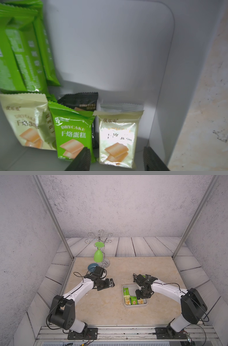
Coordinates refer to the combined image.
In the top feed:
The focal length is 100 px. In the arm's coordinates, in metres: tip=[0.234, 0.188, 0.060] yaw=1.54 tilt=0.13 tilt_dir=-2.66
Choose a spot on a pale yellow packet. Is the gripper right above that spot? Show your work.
Pale yellow packet: at (117, 132)
Going straight down, the gripper lands at: (118, 137)
Error right in the picture: about -0.001 m
Error up in the picture: about 0.004 m
Picture right, in the arm's axes = (cos(yaw), sin(yaw)) = (cos(1.54), sin(1.54)) = (0.031, 1.000)
Picture up, in the arm's axes = (-sin(yaw), cos(yaw)) = (-1.000, 0.031)
Move = error right * picture right + error up * picture up = -0.001 * (0.031, 1.000) + 0.004 * (-1.000, 0.031) = (-0.004, -0.001) m
New position = tip + move = (0.234, 0.188) + (-0.004, -0.001) = (0.230, 0.187) m
Length of the move = sqrt((-0.004)^2 + (-0.001)^2) = 0.004 m
Lined up (within 0.02 m)? 0.004 < 0.02, so yes
